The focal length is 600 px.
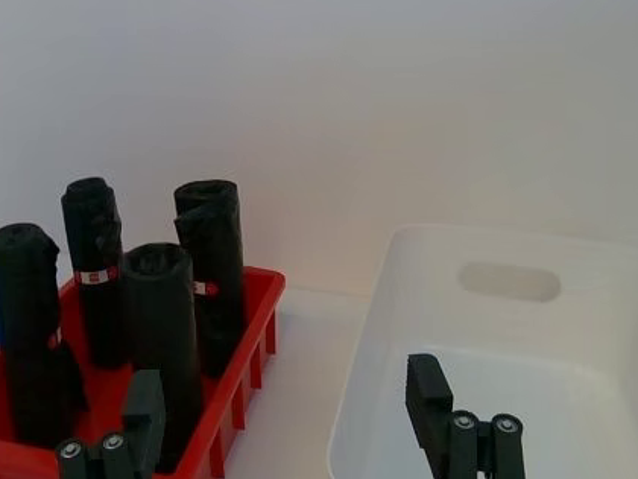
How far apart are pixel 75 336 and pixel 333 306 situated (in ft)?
0.80

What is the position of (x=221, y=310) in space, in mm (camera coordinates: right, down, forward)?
(-75, 54, 456)

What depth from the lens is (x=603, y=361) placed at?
1.612ft

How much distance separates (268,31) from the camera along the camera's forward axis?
1.686ft

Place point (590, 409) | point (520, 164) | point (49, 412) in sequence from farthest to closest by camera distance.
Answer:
point (520, 164)
point (590, 409)
point (49, 412)

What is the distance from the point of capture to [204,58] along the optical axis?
537 millimetres

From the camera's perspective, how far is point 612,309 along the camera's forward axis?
1.561 ft

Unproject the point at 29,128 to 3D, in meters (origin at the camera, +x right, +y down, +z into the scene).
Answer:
(-0.311, -0.119, 0.611)

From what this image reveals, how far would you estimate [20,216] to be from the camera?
2.193ft

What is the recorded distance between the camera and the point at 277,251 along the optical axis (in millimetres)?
616

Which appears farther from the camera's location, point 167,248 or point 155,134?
point 155,134

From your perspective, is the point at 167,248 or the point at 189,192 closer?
the point at 167,248

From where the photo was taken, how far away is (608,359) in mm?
489

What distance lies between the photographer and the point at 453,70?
497 mm

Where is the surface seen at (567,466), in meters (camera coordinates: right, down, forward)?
(0.163, 0.149, 0.421)

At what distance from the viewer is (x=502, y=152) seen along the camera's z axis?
1.705 ft

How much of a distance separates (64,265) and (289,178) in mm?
265

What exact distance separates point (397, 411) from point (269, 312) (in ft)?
0.39

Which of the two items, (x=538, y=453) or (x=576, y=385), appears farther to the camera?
(x=576, y=385)

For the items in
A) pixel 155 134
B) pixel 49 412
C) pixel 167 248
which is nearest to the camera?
pixel 167 248

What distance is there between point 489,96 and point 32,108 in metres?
0.45

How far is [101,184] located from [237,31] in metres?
0.19

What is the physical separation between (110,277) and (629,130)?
1.402 feet
